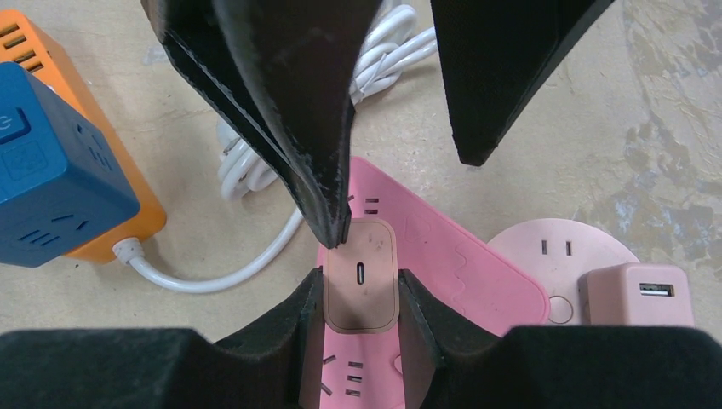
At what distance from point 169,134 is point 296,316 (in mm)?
203

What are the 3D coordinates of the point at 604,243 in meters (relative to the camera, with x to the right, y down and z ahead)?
(0.139, 0.020, 0.214)

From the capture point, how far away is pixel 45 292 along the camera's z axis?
0.690 feet

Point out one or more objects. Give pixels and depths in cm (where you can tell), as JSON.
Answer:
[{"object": "coiled white cable", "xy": [255, 162]}, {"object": "blue cube socket", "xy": [51, 170], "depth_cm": 14.0}, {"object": "small pink plug", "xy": [362, 274], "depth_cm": 13.5}]

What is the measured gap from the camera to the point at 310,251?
0.228m

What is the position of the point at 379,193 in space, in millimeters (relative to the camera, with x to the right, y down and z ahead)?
(6, -9, 203)

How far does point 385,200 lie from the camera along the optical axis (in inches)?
7.93

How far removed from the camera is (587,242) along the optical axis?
215 millimetres

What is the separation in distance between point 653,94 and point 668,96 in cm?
1.2

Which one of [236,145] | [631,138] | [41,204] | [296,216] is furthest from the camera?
[631,138]

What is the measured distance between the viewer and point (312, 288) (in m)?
0.111

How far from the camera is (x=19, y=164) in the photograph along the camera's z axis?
13.9cm

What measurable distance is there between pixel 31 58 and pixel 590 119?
1.194 ft

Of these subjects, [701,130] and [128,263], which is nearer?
[128,263]

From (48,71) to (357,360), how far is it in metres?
0.238

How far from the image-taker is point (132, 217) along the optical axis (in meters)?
0.198

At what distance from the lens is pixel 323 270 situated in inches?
5.30

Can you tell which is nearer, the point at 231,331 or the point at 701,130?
the point at 231,331
